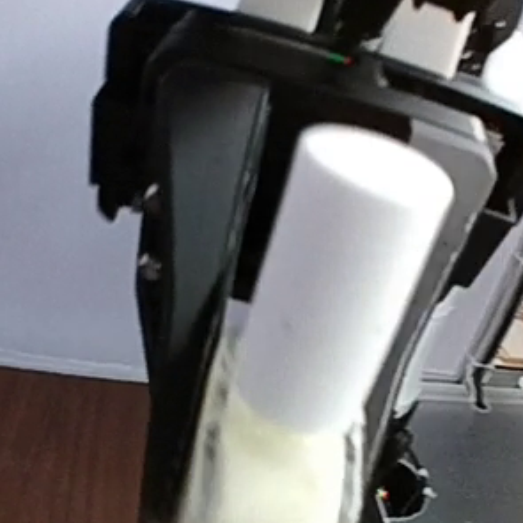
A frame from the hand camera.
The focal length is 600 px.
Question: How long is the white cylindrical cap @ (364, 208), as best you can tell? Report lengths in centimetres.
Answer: About 3.3 cm.

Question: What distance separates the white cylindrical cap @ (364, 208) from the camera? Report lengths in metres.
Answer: Somewhere near 0.052 m.

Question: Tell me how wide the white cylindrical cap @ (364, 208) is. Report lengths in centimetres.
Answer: About 1.5 cm across.

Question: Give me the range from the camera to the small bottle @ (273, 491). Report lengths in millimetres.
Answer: 64 mm, roughly.

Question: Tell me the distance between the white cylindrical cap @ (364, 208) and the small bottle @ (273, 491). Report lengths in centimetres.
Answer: Looks like 3.3 cm.

